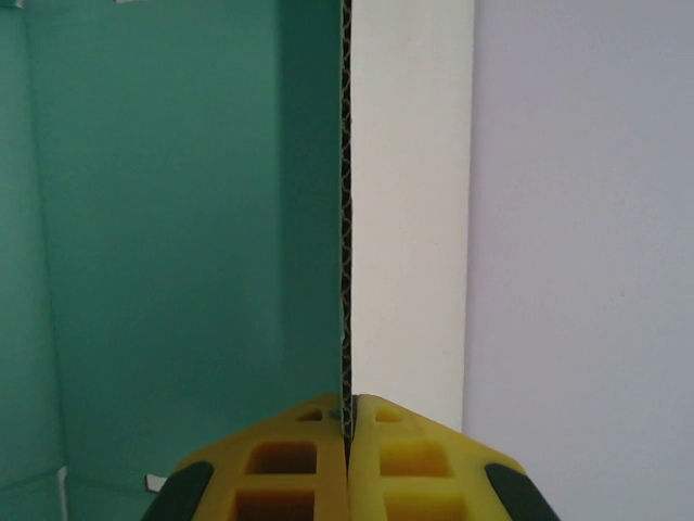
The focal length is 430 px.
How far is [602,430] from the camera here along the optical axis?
1.592ft

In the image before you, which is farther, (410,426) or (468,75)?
(468,75)

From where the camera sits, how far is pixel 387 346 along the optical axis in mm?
371

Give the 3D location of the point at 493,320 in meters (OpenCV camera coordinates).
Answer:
(0.187, 0.079, 0.549)

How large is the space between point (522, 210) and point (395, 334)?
0.249 meters

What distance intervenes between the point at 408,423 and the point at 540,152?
0.496m

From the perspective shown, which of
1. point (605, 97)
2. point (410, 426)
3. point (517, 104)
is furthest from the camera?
point (517, 104)

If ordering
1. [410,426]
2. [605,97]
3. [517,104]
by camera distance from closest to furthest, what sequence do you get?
[410,426]
[605,97]
[517,104]

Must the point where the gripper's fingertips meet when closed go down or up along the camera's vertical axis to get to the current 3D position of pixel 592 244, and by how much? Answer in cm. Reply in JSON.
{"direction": "up", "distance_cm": 5.3}

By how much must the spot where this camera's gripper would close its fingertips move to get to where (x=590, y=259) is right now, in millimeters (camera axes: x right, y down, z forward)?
(272, -36, 383)

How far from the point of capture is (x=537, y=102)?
491mm

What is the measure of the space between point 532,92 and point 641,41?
0.357ft

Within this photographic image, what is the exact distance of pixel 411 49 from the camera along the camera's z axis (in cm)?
36.9

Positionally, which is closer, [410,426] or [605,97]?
[410,426]

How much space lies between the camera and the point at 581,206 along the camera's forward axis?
1.563ft

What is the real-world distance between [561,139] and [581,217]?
0.092 m

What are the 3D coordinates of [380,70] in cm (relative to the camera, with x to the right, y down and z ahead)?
(2.4, -14.7, 32.6)

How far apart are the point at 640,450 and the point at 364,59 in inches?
19.61

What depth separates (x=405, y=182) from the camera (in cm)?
37.5

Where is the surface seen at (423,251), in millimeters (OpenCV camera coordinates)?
(73, -9, 422)

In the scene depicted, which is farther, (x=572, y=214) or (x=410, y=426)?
(x=572, y=214)

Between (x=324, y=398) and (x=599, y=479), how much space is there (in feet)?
1.810

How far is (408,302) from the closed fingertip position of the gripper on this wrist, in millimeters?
312

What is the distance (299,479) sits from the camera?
61mm

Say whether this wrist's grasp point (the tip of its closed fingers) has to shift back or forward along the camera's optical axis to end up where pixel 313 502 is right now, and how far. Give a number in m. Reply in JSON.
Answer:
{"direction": "back", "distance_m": 0.037}

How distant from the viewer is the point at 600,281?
473 mm

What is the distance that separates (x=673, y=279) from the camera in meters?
0.433
